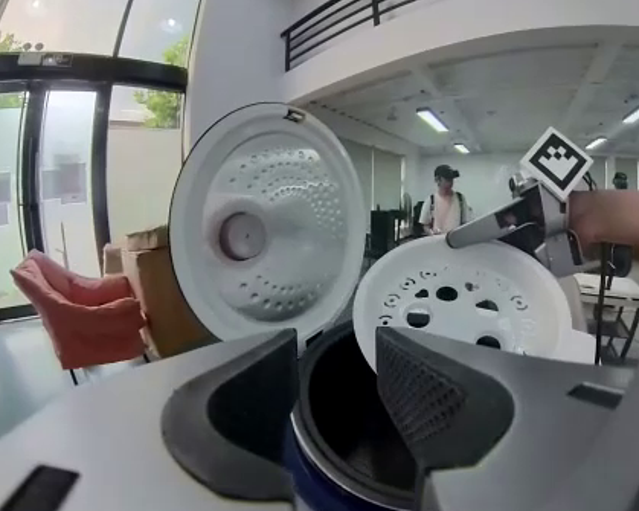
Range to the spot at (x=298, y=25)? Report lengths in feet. 7.6ft.
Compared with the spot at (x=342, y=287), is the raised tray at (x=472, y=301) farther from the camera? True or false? False.
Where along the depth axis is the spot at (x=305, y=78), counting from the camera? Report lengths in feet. 7.5ft.
